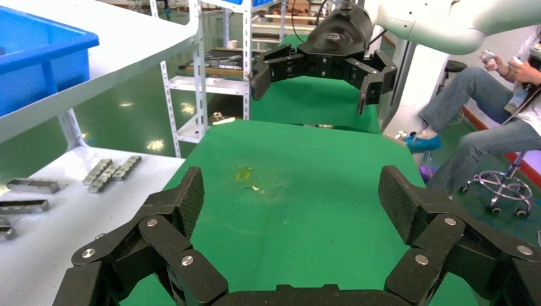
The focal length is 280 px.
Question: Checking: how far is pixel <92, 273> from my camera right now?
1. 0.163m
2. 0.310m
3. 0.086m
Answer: 3

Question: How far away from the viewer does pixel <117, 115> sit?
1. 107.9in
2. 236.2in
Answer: 1

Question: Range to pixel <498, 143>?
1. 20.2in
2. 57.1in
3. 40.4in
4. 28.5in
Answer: 2

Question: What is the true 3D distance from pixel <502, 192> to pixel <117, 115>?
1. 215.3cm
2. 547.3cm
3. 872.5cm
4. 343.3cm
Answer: 4

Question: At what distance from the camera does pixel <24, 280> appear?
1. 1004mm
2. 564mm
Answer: 2

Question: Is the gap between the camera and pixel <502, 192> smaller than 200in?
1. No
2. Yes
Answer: 2

